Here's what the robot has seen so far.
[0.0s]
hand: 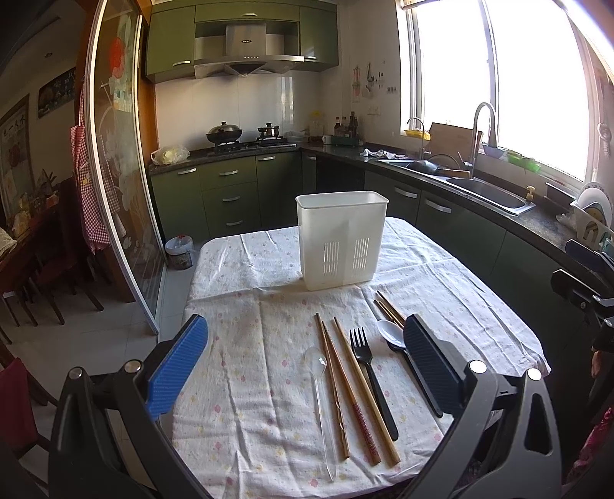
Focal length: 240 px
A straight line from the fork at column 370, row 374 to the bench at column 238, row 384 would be 168mm long.
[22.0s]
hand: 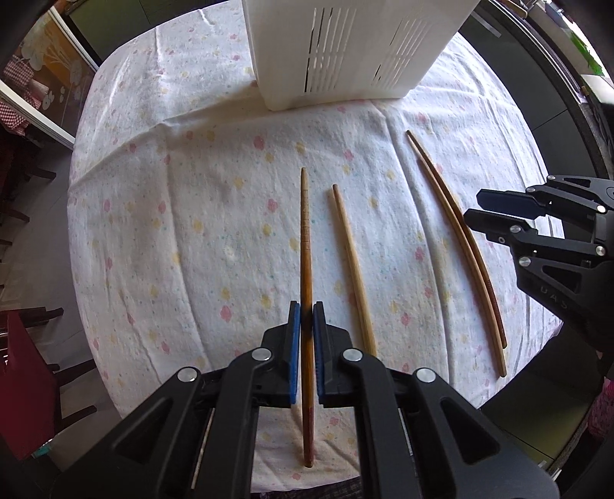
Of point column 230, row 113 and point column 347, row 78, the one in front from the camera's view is point column 347, row 78.
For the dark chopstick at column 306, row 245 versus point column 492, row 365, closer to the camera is the dark chopstick at column 306, row 245.
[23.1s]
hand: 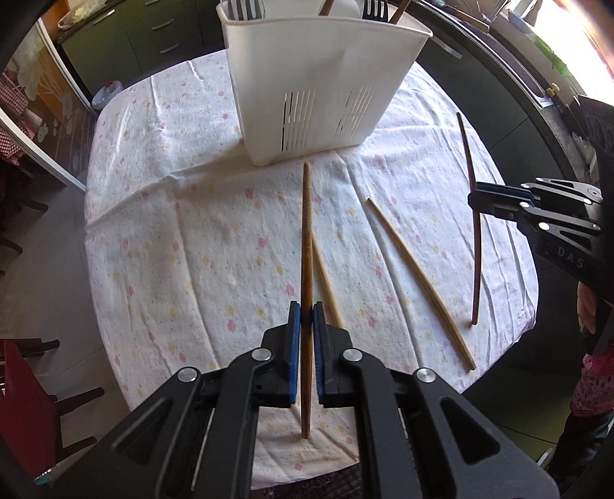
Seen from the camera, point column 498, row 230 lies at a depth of 249mm.
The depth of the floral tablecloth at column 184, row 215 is 207mm.
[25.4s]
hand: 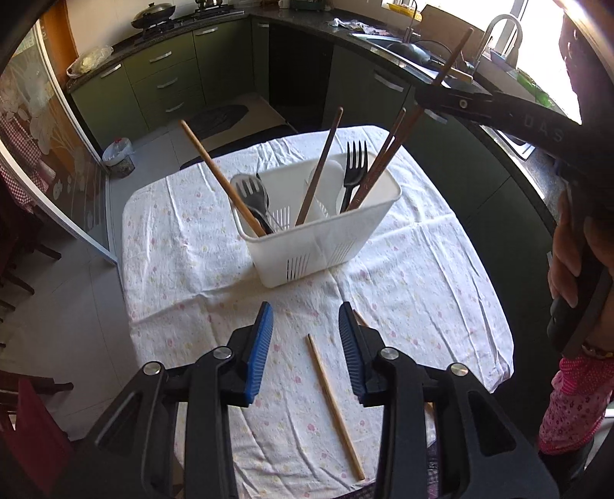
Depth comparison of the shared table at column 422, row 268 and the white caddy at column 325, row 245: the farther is the shared table.
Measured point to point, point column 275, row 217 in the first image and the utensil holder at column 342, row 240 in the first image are 1801mm apart.
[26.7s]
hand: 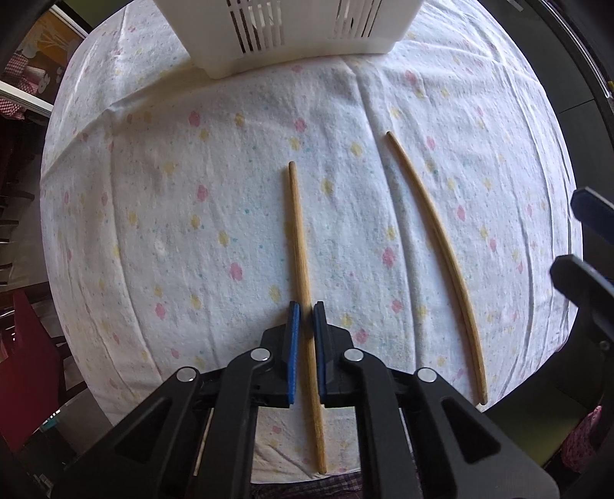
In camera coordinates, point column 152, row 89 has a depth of 114mm.
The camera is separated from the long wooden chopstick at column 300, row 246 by 125mm.
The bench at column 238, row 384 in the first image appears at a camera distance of 256mm.
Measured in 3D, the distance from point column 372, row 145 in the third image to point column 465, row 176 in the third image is 145mm.
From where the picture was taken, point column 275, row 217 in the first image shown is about 2119mm away.
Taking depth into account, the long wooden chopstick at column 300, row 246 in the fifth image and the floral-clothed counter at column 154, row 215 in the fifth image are 93mm apart.
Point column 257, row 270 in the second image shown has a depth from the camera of 152mm.
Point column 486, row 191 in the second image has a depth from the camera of 140mm.
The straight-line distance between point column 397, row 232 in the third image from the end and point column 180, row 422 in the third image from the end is 233mm.
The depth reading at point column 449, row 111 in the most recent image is 120mm.
